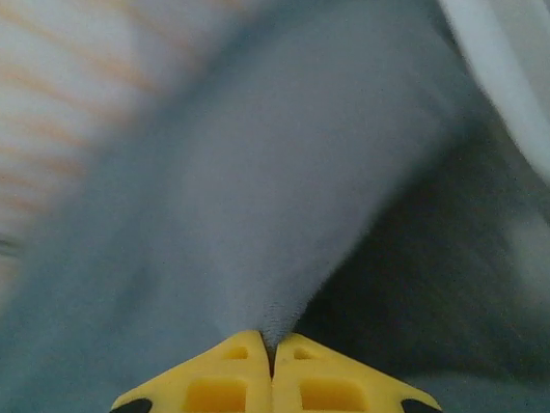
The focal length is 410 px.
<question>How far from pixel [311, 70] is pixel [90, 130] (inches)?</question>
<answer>Estimated: 13.0 in.</answer>
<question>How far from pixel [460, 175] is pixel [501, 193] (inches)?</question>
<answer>Estimated: 1.1 in.</answer>
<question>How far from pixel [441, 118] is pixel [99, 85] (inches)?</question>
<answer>Estimated: 14.1 in.</answer>
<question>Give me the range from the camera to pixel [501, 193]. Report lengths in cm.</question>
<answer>Looks like 26.6 cm.</answer>
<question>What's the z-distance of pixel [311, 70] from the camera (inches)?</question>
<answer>Looks like 11.9 in.</answer>
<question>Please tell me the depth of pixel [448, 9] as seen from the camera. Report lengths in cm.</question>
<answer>It's 20.2 cm away.</answer>
